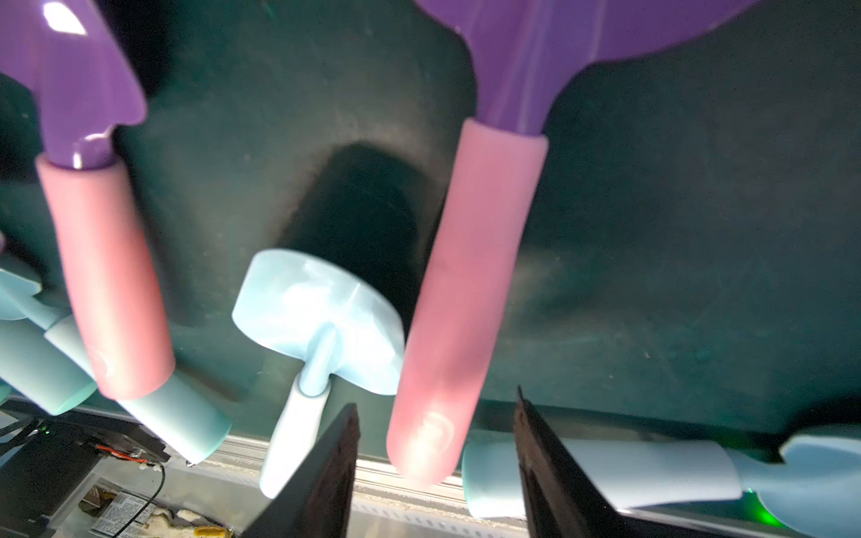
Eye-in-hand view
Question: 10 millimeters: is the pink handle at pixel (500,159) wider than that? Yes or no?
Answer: Yes

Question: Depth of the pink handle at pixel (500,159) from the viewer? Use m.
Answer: Depth: 0.058 meters.

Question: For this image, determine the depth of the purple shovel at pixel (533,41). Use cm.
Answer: 5.2 centimeters from the camera.

